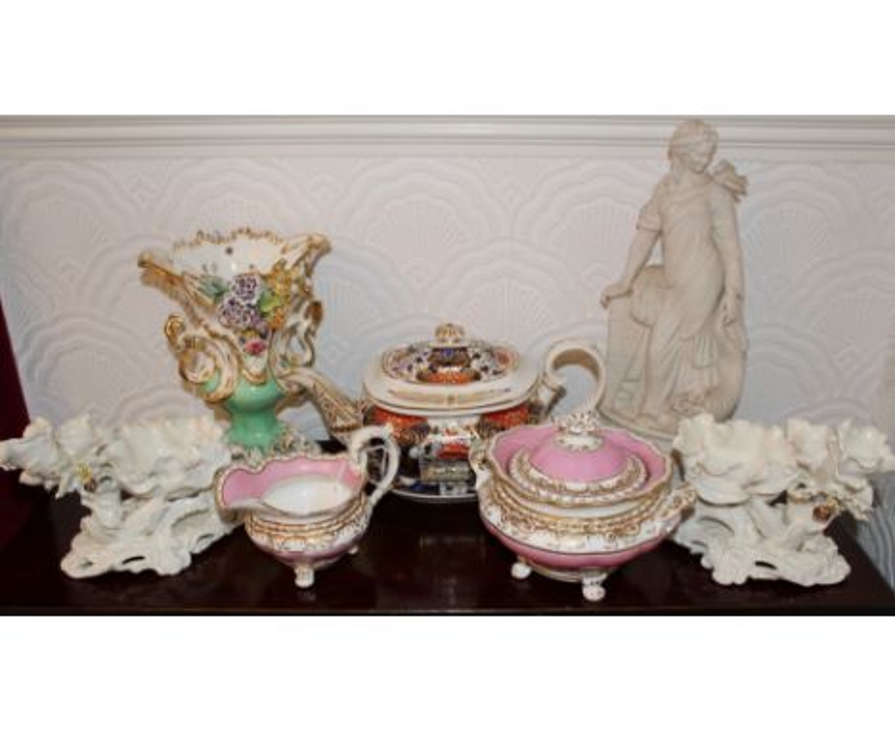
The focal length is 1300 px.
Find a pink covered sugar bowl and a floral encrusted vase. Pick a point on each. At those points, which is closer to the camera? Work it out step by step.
Pink covered sugar bowl: at (576, 498), depth ≈ 100.1 cm
Floral encrusted vase: at (243, 324), depth ≈ 111.5 cm
Depths: 100.1 < 111.5
Closer: pink covered sugar bowl
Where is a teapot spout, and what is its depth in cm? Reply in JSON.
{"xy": [326, 400], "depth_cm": 116.7}
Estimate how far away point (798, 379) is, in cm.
128.8
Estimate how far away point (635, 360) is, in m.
1.179
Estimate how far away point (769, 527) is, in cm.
105.8
